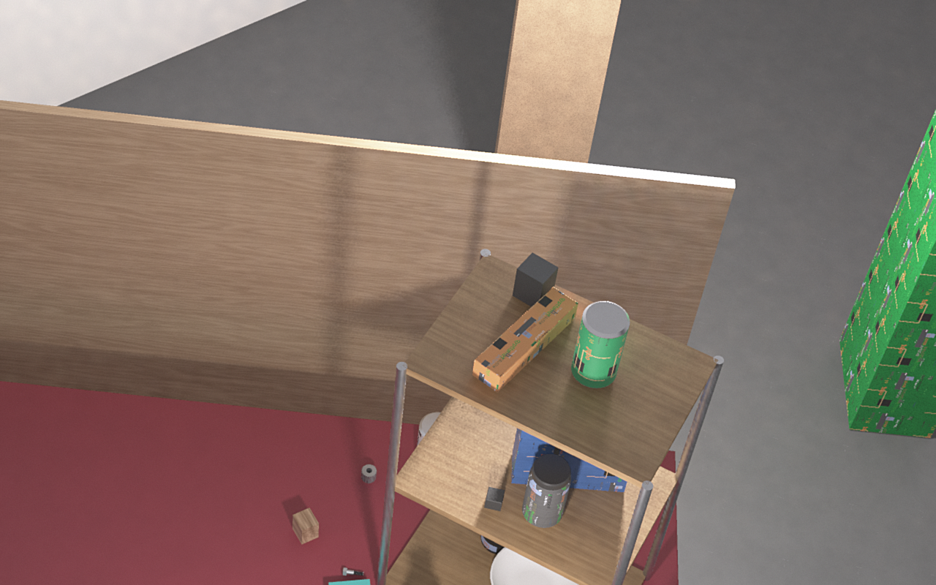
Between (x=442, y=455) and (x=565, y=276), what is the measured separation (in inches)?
20.31

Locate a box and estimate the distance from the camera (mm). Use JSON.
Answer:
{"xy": [524, 339], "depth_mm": 2316}

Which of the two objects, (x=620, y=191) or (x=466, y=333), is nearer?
(x=466, y=333)

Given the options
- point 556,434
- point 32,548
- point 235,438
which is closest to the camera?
point 556,434

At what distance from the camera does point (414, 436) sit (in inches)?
117.61

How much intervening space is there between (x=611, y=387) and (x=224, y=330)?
1.056 metres

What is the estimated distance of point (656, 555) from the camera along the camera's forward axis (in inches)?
109.00

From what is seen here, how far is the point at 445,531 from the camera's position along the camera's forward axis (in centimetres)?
284.6

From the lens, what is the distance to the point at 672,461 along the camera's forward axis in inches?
118.17

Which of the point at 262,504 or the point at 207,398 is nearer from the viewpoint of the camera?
the point at 262,504

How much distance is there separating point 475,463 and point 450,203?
49.3cm

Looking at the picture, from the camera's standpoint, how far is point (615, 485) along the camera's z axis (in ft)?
8.386

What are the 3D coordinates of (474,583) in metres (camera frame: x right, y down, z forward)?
(0.012, 0.498, 2.783)

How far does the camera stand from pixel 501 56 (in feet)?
16.183

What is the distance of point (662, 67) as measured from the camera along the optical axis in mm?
4966

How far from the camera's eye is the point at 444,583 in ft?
9.117

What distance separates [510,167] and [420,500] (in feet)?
1.955

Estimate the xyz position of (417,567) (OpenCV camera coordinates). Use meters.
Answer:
(-0.087, 0.472, 2.793)
